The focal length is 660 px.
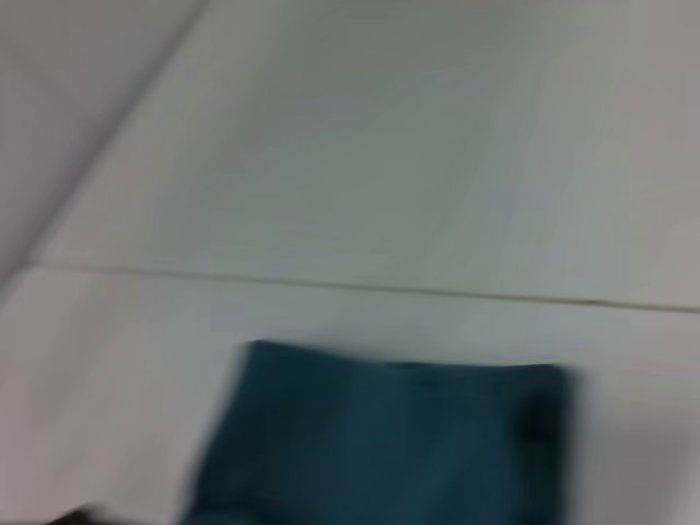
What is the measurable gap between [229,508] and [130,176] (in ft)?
1.852

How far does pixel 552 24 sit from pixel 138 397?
529mm

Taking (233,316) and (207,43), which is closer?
(233,316)

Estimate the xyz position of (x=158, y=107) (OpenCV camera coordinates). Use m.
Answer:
(-0.298, -0.236, 1.003)

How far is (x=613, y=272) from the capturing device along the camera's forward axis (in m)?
0.444

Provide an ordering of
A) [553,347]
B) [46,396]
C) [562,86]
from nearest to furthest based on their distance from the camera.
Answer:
[553,347]
[562,86]
[46,396]

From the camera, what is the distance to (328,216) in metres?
0.637

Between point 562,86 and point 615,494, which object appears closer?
point 615,494

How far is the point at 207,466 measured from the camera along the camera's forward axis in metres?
0.511

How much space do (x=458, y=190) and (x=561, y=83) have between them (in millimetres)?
136

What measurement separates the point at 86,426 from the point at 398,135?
0.408 m

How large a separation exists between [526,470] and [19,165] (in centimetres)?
76.4

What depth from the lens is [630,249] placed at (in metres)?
0.448

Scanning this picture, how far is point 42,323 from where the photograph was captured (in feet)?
2.569

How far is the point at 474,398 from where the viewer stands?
42.9cm

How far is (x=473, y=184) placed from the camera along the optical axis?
565mm

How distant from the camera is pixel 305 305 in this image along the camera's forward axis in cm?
57.5

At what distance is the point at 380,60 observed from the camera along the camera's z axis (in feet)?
2.531

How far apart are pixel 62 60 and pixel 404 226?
0.593 meters

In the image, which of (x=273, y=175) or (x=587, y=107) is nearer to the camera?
(x=587, y=107)

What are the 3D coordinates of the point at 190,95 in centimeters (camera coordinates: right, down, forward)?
(-24.1, -24.7, 97.1)

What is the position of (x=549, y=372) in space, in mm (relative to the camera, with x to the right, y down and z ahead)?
(120, 67, 414)

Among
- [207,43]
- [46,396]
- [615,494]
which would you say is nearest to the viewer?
[615,494]
